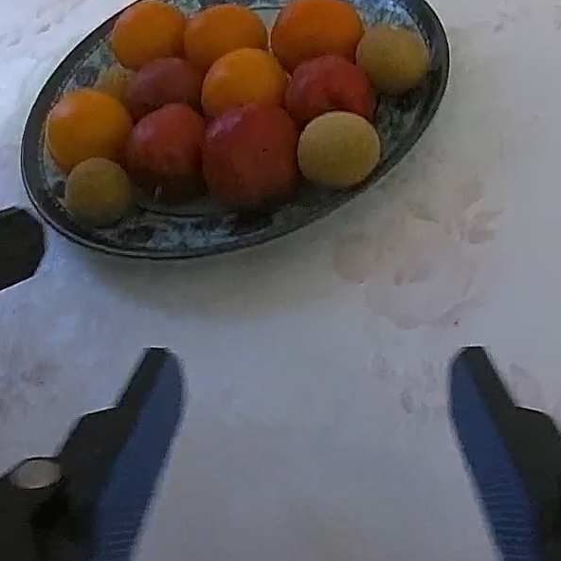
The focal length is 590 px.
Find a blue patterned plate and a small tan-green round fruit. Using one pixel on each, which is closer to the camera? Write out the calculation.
Blue patterned plate: pixel (167, 233), depth: about 18.9 cm
Small tan-green round fruit: pixel (341, 148), depth: about 16.8 cm
Comparison: 16.8 < 18.9
Closer: small tan-green round fruit
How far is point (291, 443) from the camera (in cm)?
14.9
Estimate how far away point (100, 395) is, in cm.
16.6
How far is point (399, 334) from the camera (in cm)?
16.3
